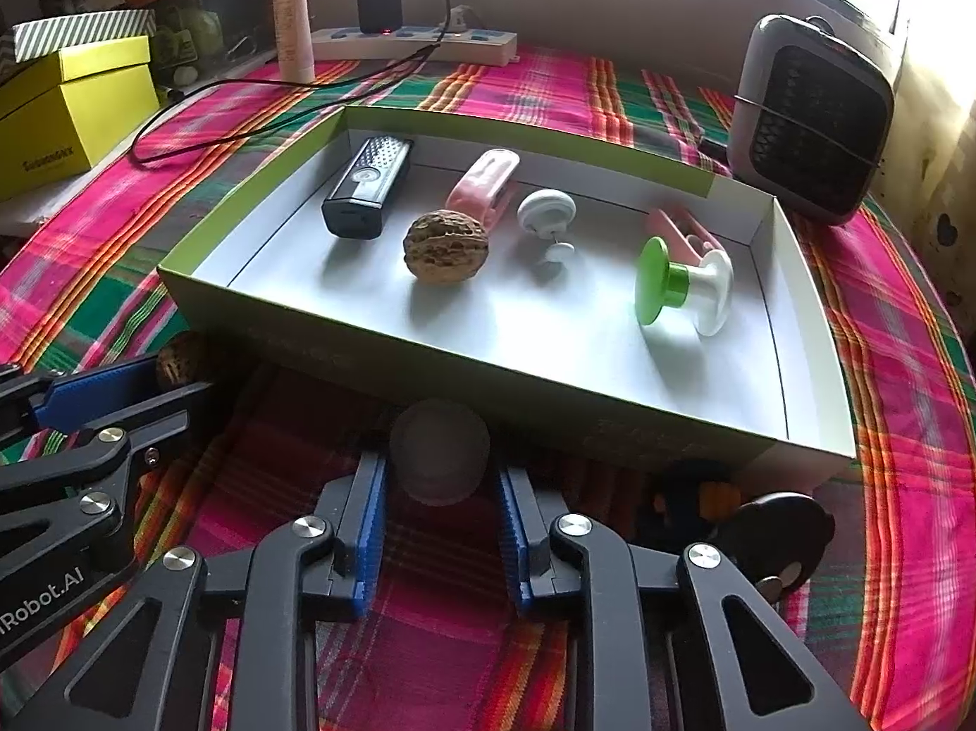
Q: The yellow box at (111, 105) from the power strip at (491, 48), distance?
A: 386 millimeters
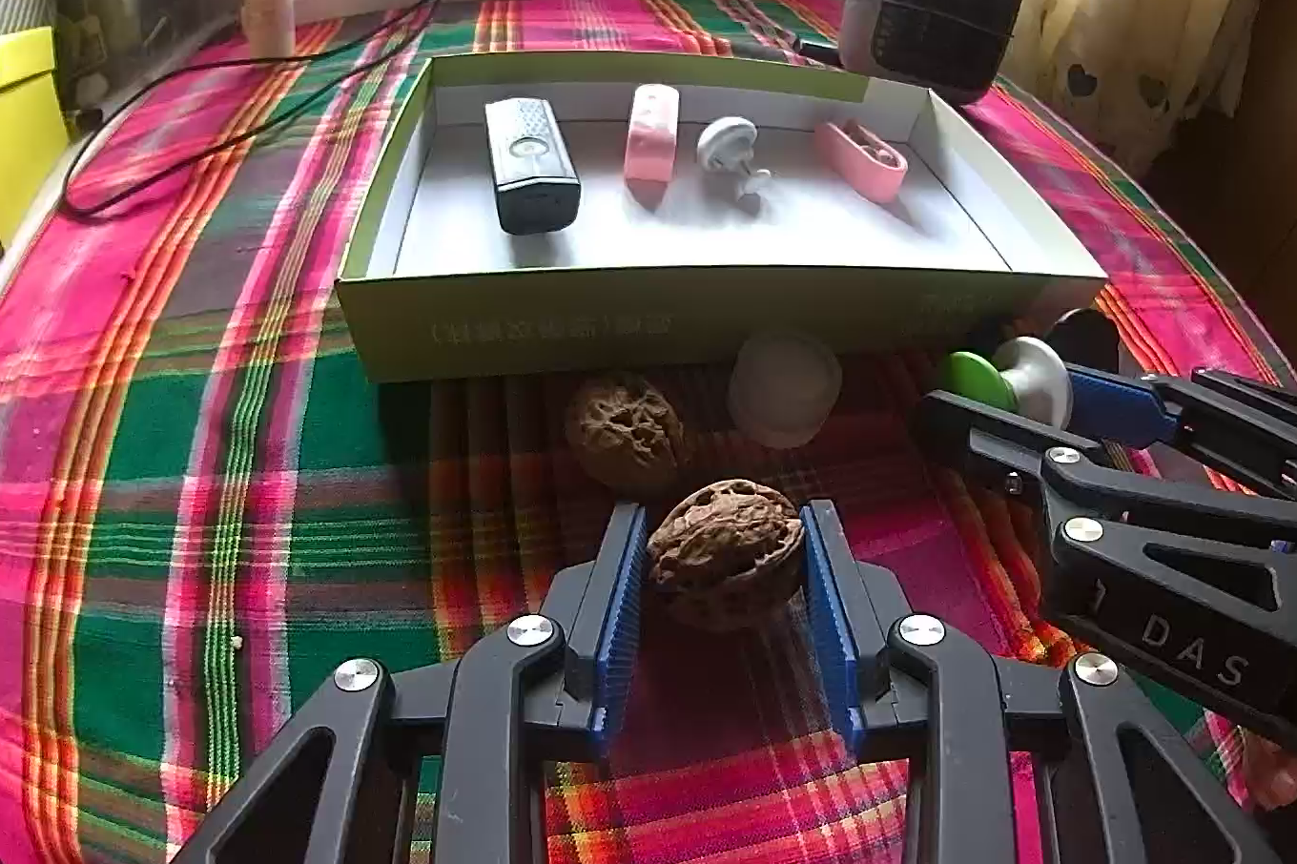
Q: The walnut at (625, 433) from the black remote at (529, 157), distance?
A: 106 millimeters
